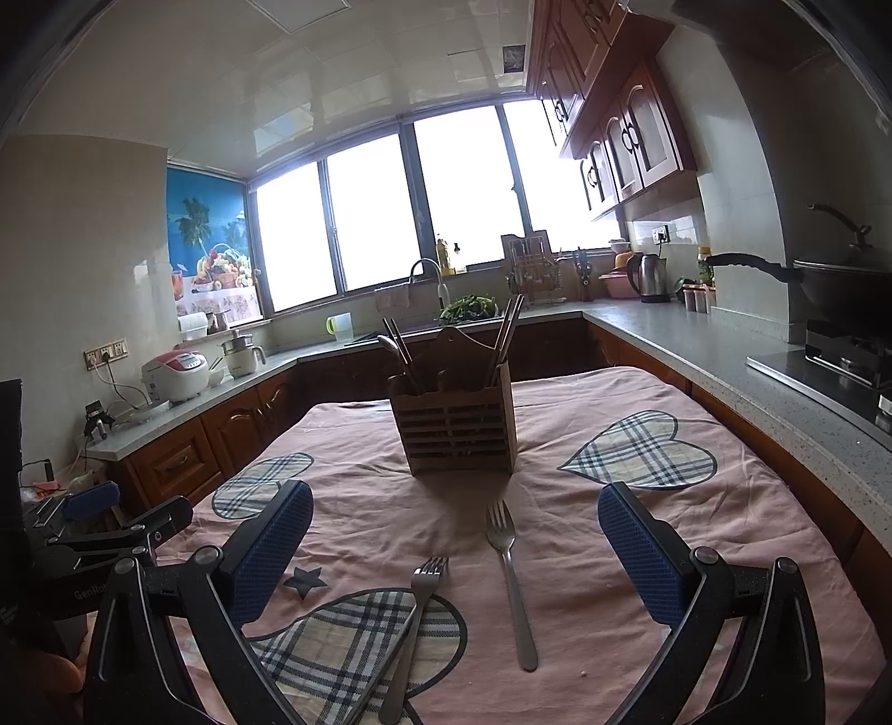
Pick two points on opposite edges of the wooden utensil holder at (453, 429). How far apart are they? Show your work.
Actual size: about 14.9 cm
Edge pixels: (398, 429), (513, 416)
Size in the image = sqrt((513 - 398)^2 + (429 - 416)^2) = 116 px
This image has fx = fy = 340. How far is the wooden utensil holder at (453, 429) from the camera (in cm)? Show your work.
Depth = focal length * actual size / size in the image = 340 * 14.9 / 116 = 43.7 cm
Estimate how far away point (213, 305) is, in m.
1.816
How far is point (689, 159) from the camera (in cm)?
65.8
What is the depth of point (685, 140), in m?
0.639
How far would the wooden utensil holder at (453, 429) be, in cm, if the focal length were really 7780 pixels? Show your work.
Depth = focal length * actual size / size in the image = 7780 * 14.9 / 116 = 999.3 cm
